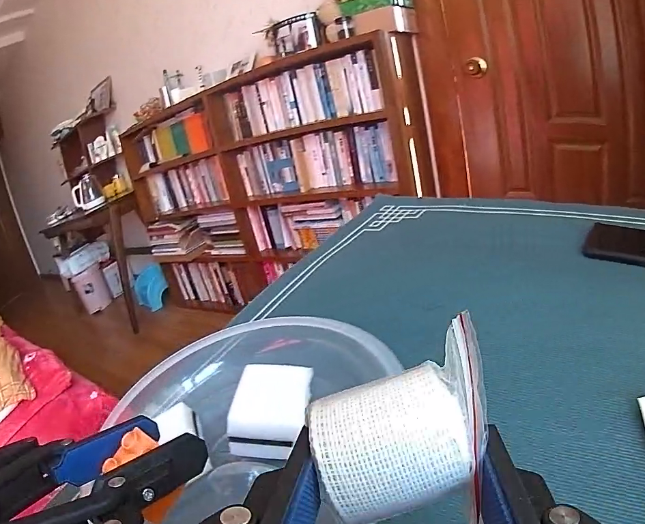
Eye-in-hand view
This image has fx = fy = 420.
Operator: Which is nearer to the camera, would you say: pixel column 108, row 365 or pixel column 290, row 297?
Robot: Pixel column 290, row 297.
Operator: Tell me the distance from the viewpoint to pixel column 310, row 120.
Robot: About 147 cm.
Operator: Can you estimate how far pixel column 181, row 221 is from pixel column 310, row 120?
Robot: About 96 cm.
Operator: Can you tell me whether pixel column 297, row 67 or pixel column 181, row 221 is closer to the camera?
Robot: Pixel column 297, row 67.
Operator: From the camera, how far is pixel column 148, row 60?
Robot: About 202 cm.
